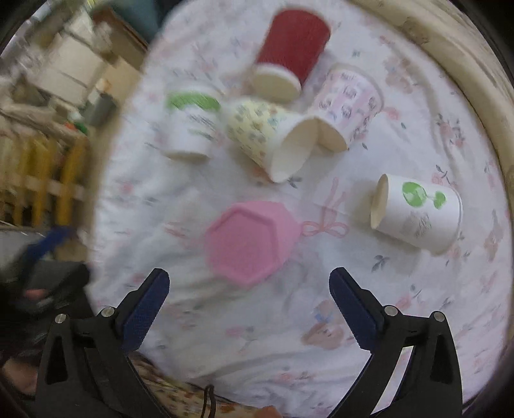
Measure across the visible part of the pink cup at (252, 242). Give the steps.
Physical span ~ 4.8 cm
Endpoints: (225, 211), (276, 270)
Apparent span = sqrt((276 - 225)**2 + (270 - 211)**2) = 78 px
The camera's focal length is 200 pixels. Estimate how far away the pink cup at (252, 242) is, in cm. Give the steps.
Distance = focal length * physical span / apparent span = 200 * 4.8 / 78 = 12.3 cm
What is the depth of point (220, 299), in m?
0.211
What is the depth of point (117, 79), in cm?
119.6
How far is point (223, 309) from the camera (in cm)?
20.9
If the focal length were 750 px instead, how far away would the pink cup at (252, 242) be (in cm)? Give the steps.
Distance = focal length * physical span / apparent span = 750 * 4.8 / 78 = 46.2 cm
